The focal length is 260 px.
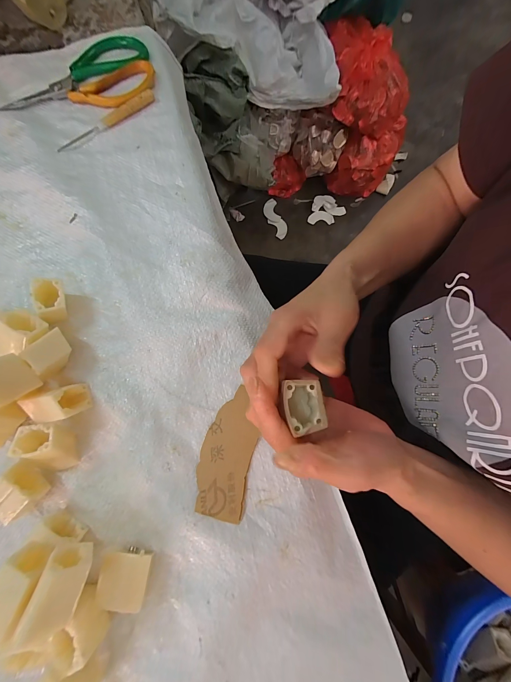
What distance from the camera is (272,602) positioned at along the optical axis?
0.214m

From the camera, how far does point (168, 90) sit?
0.340 metres

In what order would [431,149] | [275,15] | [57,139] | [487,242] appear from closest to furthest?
[487,242], [57,139], [275,15], [431,149]

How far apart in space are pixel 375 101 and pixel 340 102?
0.379 feet

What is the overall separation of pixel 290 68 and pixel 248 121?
0.184 metres

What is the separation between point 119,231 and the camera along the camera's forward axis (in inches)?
11.46

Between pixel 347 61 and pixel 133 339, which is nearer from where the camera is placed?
pixel 133 339

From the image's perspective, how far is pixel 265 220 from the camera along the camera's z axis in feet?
3.618

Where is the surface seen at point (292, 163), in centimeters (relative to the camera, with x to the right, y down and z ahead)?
(14.9, -71.7, 106.6)

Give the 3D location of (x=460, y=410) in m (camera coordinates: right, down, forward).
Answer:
(0.159, 0.054, 0.205)

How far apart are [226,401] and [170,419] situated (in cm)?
5.5

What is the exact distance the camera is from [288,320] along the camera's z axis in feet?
0.626

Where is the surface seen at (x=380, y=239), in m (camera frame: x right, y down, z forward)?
(0.117, -0.094, 0.247)

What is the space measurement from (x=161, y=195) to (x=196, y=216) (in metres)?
0.050

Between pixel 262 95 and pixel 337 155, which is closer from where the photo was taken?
pixel 262 95

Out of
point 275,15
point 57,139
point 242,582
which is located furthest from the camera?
point 275,15

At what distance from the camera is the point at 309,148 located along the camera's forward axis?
0.975 m

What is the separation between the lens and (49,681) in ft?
0.591

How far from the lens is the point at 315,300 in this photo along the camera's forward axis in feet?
0.676

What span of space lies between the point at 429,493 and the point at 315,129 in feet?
3.751

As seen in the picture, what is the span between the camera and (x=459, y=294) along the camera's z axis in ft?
0.664

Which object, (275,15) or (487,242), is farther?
(275,15)

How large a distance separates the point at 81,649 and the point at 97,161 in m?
0.456
